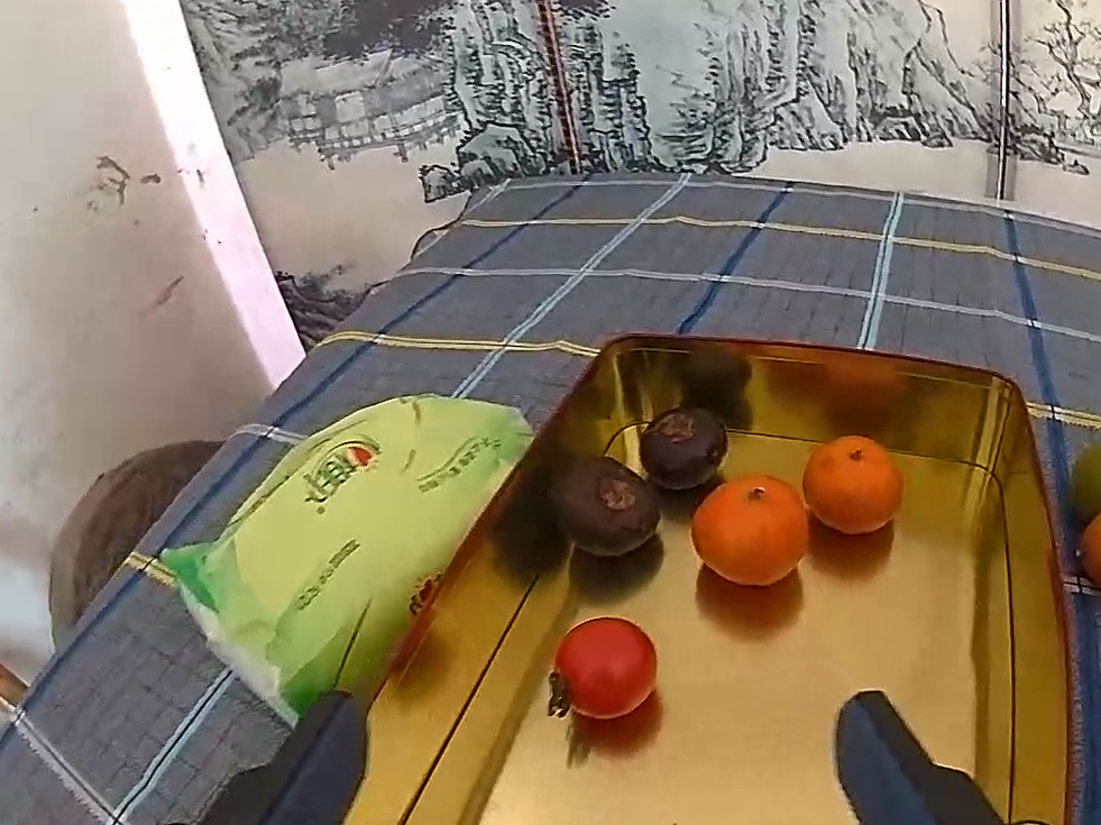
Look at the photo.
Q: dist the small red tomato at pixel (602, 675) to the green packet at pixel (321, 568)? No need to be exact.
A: 4in.
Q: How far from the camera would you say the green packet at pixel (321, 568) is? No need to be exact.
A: 8in.
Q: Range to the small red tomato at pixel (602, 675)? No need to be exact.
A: 8in.
